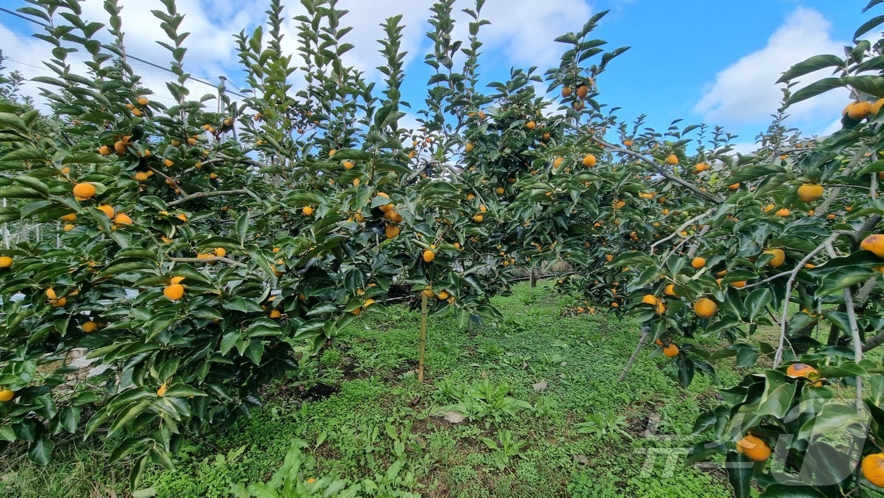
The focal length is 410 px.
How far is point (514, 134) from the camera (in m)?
2.818
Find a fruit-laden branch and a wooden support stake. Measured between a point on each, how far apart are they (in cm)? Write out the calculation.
Fruit-laden branch: at (660, 170), depth ≈ 243.3 cm
Wooden support stake: at (422, 337), depth ≈ 310.7 cm
Offset across the image ≈ 183.5 cm
Depth offset = 310.7 - 243.3 = 67.4 cm
Straight-line distance = √(offset across the image² + depth offset²) = √(183.5² + 67.4²) = 195.5 cm
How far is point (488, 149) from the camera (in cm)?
285.7
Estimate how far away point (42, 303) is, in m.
1.816
